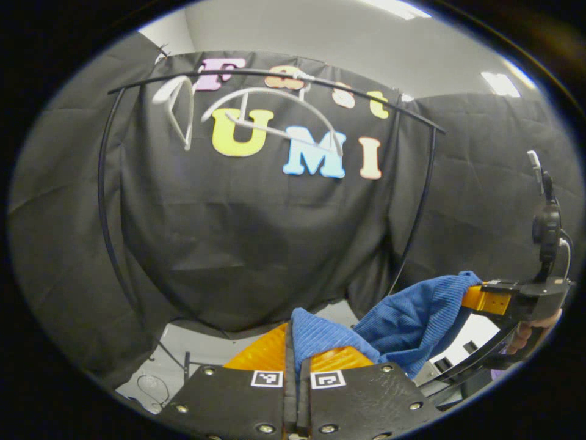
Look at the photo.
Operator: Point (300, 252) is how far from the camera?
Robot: about 112.5 cm
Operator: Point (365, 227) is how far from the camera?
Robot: about 126.0 cm
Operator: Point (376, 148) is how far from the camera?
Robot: about 112.6 cm
